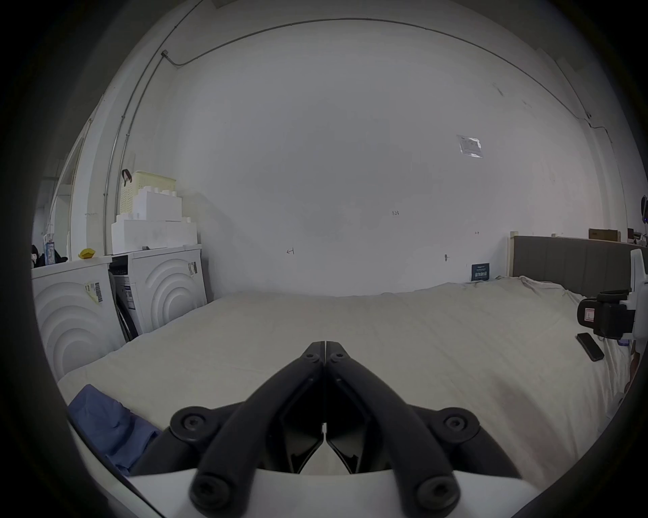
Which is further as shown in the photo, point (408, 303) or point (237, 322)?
point (408, 303)

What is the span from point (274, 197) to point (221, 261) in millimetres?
567

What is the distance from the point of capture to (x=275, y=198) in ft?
3.67

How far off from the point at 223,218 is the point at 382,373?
1.25 meters

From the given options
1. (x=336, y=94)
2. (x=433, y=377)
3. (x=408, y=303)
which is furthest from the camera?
(x=336, y=94)

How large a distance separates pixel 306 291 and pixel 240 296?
1.322ft

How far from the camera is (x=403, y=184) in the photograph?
41.22 inches

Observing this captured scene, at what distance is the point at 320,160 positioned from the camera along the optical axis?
1.07 metres

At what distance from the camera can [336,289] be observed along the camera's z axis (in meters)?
1.15

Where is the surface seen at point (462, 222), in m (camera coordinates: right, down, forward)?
(0.905, -0.243, 1.036)

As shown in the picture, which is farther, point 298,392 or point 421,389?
point 421,389

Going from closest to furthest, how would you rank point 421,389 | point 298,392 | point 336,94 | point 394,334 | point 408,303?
point 298,392 → point 421,389 → point 394,334 → point 408,303 → point 336,94

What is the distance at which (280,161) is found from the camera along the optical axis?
3.568 ft

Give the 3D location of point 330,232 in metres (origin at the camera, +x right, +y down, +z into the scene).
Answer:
(0.038, -0.162, 1.115)

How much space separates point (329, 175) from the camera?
107.7 centimetres

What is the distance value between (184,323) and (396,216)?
1221 millimetres

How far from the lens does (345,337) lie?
574 millimetres

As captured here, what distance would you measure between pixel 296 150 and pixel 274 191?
29.5 centimetres

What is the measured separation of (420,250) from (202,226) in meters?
1.47

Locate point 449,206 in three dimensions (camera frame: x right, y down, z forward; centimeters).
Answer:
(80.2, -34.2, 103.4)

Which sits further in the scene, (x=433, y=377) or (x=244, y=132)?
(x=244, y=132)

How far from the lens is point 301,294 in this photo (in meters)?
1.13

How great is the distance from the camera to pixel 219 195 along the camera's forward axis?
1147mm
